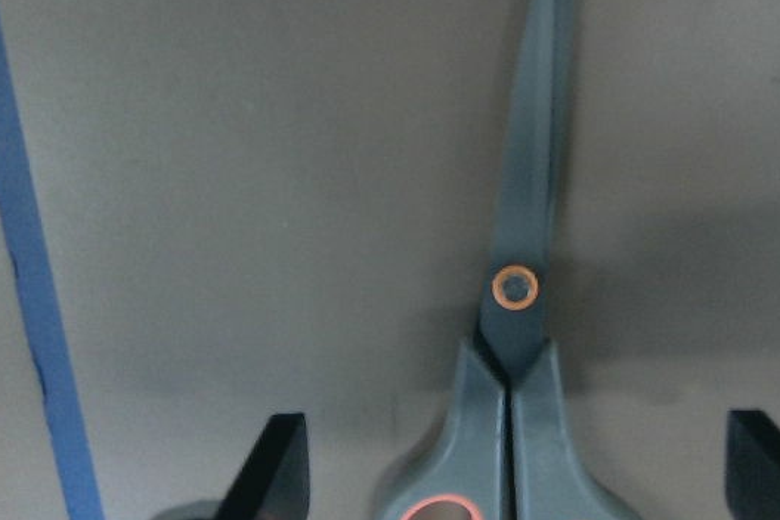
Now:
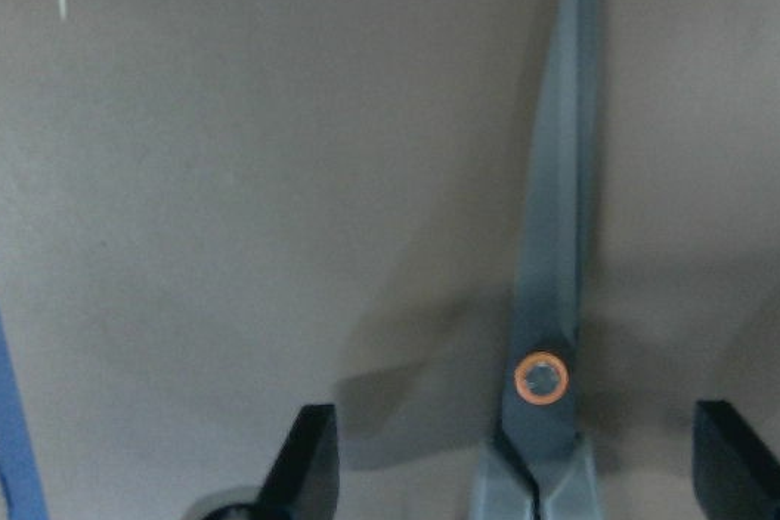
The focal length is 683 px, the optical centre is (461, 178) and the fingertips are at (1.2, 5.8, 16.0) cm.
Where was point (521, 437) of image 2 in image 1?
[496, 336]
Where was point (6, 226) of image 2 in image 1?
[50, 143]
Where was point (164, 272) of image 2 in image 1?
[188, 190]
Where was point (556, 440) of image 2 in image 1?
[526, 341]
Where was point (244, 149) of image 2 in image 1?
[261, 81]
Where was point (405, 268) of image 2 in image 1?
[399, 191]
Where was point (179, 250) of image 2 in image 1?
[201, 168]
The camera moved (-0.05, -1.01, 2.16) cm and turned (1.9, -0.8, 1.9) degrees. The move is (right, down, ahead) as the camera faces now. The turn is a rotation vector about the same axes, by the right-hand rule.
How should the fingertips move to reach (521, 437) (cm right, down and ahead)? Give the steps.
Match in image 1: (496, 336)
Lens distortion: small
With the camera's turn undone = (496, 336) rotated by (-1.9, 0.8, -1.9) degrees = (512, 359)
Parallax in y = 359 - 437 = -78 px
Pixels from centre = 359 - 178 = 181 px
Depth = (focal length * move down - pixels from centre * move ahead) / parallax = (683 * (-1.01) - 181 * 2.16) / (-78) = (-689.83 - 390.96) / (-78) = -1080.79 / (-78) = 13.9 cm
Right of the camera = (x - centre x) * depth / focal length = (521 - 461) * 13.9 / 683 = 1.2 cm
Down from the camera = (y - centre y) * depth / focal length = (437 - 178) * 13.9 / 683 = 5.3 cm
From the fingertips = (right, down, depth) - fingertips = (1.2, 5.3, 13.9) - (1.2, 5.8, 16.0) = (0.0, -0.5, -2.1) cm
Between the fingers? yes
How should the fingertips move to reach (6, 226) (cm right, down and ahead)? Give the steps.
Match in image 1: (50, 143)
Lens distortion: small
With the camera's turn undone = (50, 143) rotated by (-1.9, 0.8, -1.9) degrees = (63, 179)
Parallax in x = 63 - 6 = 57 px
Pixels from centre = 63 - 461 = -398 px
Depth = (focal length * move right - pixels from centre * move ahead) / parallax = (683 * (-0.05) - (-398) * 2.16) / 57 = (-34.15 - (-859.68)) / 57 = 825.53 / 57 = 14.5 cm
Right of the camera = (x - centre x) * depth / focal length = (6 - 461) * 14.5 / 683 = -9.7 cm
Down from the camera = (y - centre y) * depth / focal length = (226 - 178) * 14.5 / 683 = 1.0 cm
From the fingertips = (right, down, depth) - fingertips = (-9.7, 1.0, 14.5) - (1.2, 5.8, 16.0) = (-10.9, -4.8, -1.5) cm
Between the fingers? no
